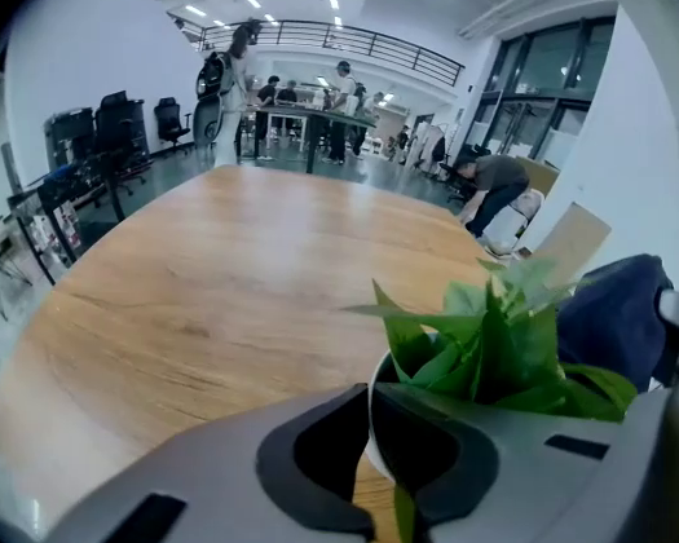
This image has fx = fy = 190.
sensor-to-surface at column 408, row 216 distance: 61.5 cm
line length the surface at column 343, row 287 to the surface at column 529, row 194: 324.8 cm
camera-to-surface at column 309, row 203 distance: 54.3 cm
